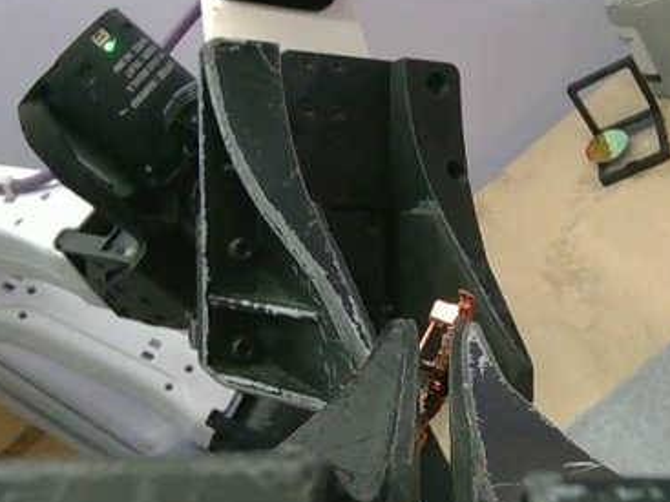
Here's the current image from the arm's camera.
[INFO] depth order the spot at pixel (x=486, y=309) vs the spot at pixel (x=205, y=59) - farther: spot at pixel (x=205, y=59)
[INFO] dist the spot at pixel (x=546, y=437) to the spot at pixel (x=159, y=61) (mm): 243
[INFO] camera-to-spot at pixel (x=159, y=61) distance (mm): 287
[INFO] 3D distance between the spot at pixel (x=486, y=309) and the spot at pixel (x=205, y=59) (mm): 107
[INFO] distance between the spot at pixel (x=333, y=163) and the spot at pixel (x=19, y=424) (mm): 750
